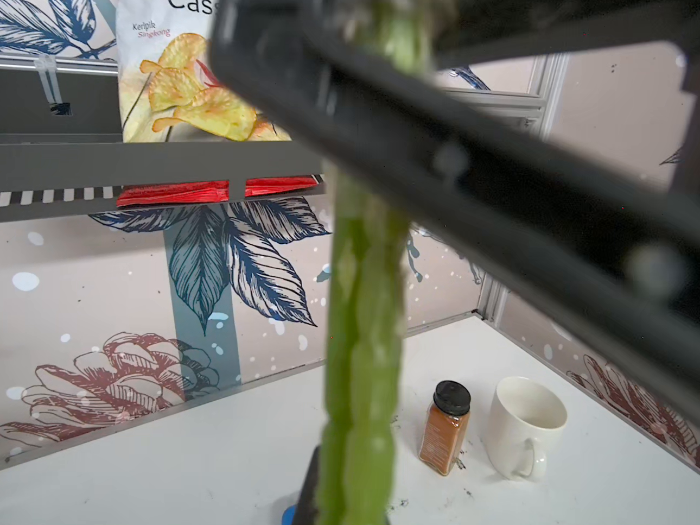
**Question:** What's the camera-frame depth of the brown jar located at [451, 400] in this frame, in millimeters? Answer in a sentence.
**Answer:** The distance from the camera to the brown jar located at [451, 400] is 441 millimeters.

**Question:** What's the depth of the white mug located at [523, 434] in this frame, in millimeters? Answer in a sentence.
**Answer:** The distance from the camera to the white mug located at [523, 434] is 424 millimeters.

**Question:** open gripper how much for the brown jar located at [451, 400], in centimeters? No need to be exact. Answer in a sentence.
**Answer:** The real-world width of the brown jar located at [451, 400] is close to 5 centimeters.

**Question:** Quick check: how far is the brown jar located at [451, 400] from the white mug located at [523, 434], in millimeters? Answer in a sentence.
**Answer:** The 3D distance between the brown jar located at [451, 400] and the white mug located at [523, 434] comes to 86 millimeters.

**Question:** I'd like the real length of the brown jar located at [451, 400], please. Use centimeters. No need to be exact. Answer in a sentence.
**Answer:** The span of the brown jar located at [451, 400] along its longest direction is 11 centimeters.

